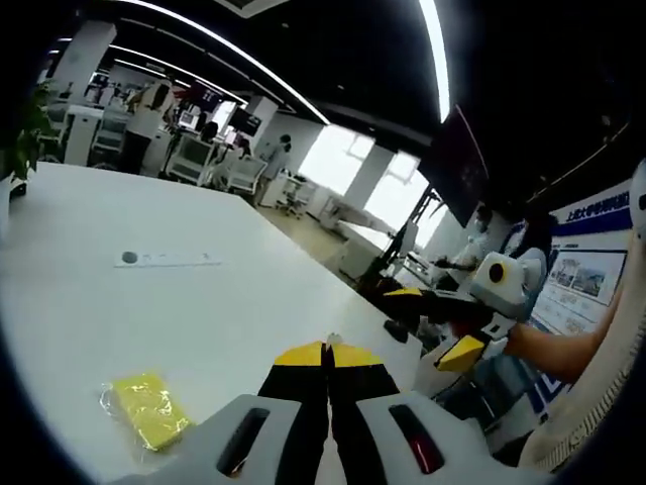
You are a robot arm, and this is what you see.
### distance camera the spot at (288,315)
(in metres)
approximately 0.5 meters

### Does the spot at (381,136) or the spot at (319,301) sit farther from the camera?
the spot at (381,136)

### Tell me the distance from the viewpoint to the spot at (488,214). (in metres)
approximately 1.9 meters

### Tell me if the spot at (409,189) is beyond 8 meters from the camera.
nope

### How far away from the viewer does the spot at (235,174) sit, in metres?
approximately 2.7 meters

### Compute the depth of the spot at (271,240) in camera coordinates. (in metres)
approximately 0.8 meters

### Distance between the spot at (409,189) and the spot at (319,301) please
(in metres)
approximately 4.6 meters

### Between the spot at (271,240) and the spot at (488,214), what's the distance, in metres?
approximately 2.3 meters

